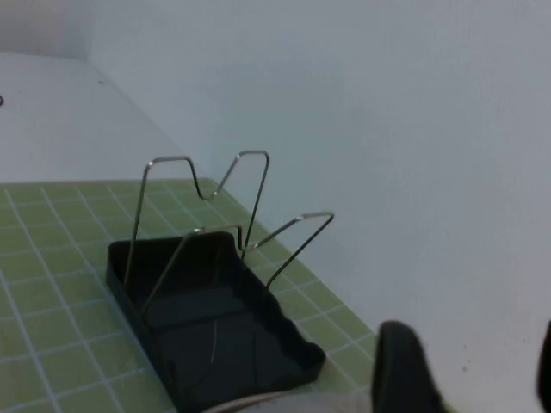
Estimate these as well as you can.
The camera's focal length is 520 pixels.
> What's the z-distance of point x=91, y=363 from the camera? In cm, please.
41.2 cm
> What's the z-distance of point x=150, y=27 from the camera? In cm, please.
83.8 cm
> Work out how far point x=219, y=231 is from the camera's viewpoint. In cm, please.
61.0 cm
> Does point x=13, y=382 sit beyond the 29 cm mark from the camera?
yes
